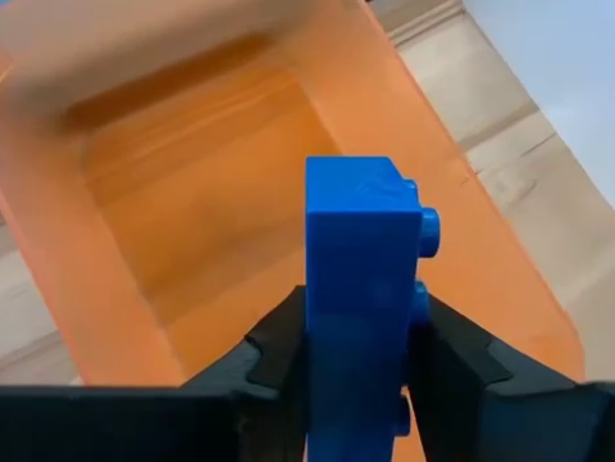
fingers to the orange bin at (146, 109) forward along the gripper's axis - 0.097 m.
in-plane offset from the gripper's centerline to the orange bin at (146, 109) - 0.089 m left, then 0.045 m up.
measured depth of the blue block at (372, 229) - 0.073 m.
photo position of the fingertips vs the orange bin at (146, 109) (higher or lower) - Lower.
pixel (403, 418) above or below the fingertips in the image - Below.
